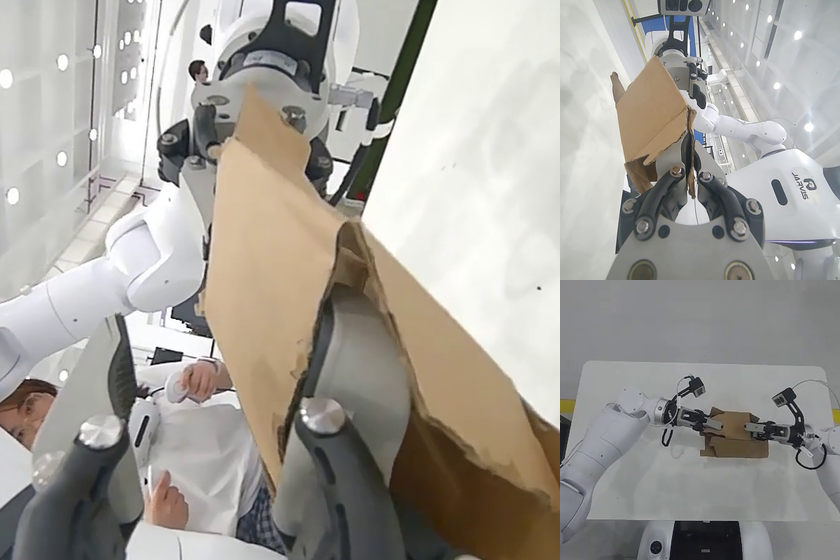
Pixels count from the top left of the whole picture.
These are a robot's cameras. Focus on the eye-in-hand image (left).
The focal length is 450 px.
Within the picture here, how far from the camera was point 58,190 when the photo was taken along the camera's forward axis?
18.971 ft

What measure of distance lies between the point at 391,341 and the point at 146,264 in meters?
0.422

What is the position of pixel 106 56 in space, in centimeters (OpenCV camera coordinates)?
(-229.9, -298.7, 578.6)

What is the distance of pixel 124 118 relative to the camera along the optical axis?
6.133 m

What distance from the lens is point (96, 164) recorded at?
6.318 m

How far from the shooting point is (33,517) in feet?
0.206

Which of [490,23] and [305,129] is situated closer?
[305,129]

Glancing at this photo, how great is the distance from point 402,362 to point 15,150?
19.016 feet

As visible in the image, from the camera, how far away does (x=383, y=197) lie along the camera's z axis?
24.35 inches

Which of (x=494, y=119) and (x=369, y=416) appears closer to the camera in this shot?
(x=369, y=416)

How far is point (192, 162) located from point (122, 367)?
13.6cm

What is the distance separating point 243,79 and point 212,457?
0.921 meters

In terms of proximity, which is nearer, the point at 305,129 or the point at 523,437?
the point at 523,437

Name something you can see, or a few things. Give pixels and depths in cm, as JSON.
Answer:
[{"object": "carton", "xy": [463, 403], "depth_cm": 8.7}]

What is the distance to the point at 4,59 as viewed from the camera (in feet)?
14.141

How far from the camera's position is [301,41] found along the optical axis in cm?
25.5

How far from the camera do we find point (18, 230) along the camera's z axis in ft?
16.977

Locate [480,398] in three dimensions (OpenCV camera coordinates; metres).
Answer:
(0.041, 0.024, 0.091)
